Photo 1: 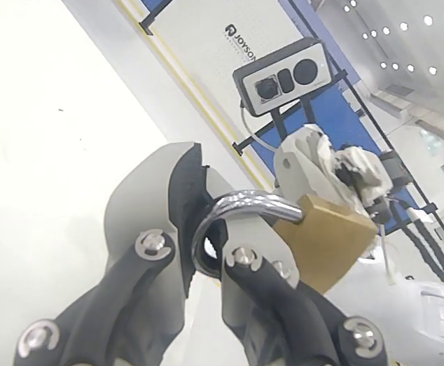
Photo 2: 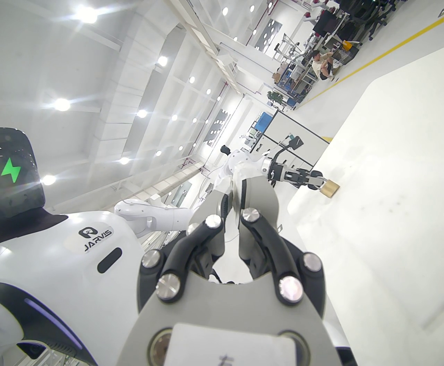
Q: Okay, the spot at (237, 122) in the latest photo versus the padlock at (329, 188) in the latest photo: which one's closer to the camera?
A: Pretty sure it's the padlock at (329, 188) in the latest photo.
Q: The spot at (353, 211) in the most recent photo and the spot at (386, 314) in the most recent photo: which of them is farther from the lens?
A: It would be the spot at (353, 211) in the most recent photo.
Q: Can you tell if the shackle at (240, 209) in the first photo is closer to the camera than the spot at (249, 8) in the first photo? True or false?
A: True.
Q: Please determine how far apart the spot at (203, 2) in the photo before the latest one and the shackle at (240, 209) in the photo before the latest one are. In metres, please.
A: They're about 3.18m apart.
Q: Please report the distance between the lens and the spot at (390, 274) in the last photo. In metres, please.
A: The depth is 0.22m.
